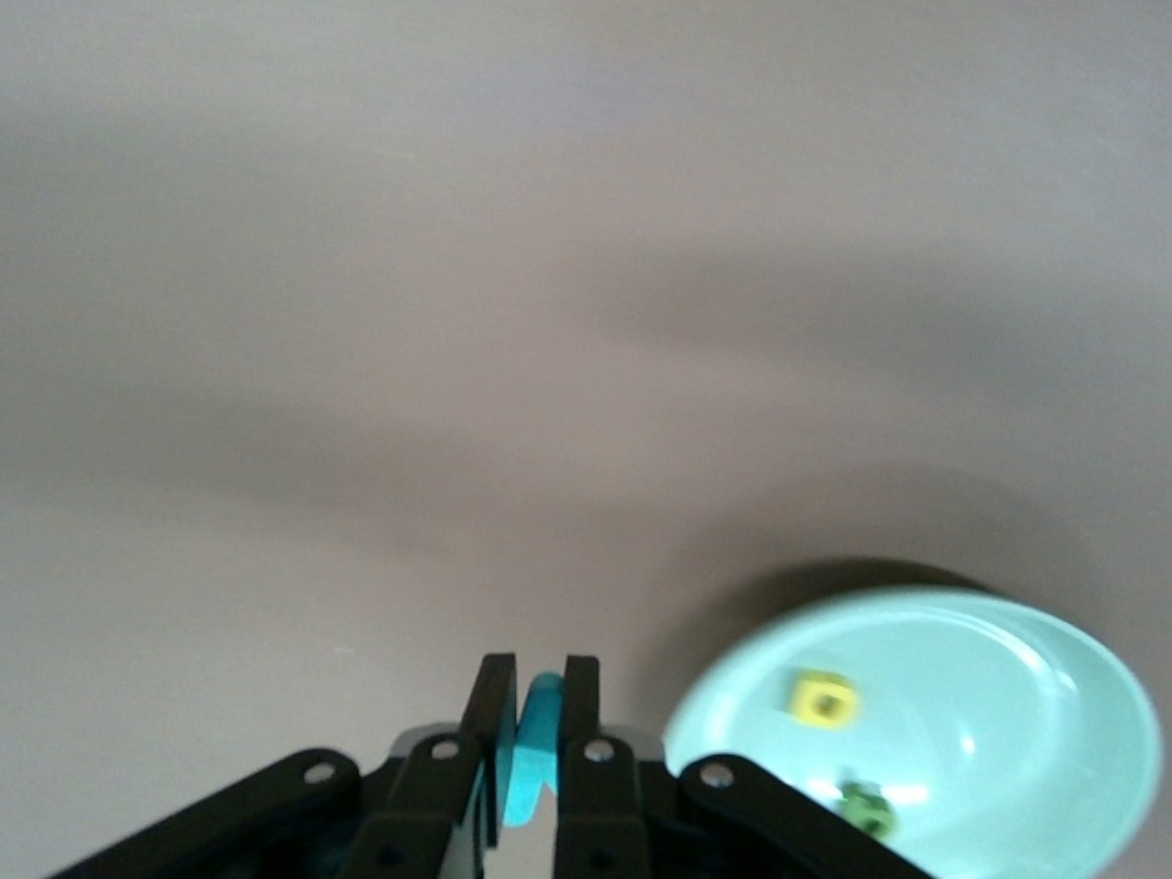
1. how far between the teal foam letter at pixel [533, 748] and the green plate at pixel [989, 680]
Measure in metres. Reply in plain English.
The estimated distance from the green plate at pixel [989, 680] to the teal foam letter at pixel [533, 748] is 0.227 m.
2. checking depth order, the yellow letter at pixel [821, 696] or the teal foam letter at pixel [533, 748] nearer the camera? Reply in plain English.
Between the yellow letter at pixel [821, 696] and the teal foam letter at pixel [533, 748], the one more in the foreground is the teal foam letter.
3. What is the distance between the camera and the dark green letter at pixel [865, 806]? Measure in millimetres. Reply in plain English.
The estimated depth of the dark green letter at pixel [865, 806] from the camera is 317 mm.
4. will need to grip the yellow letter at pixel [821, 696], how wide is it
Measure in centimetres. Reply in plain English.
The yellow letter at pixel [821, 696] has a width of 2.8 cm.
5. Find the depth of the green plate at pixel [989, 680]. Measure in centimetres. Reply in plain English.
In camera coordinates, the green plate at pixel [989, 680] has a depth of 28.8 cm.
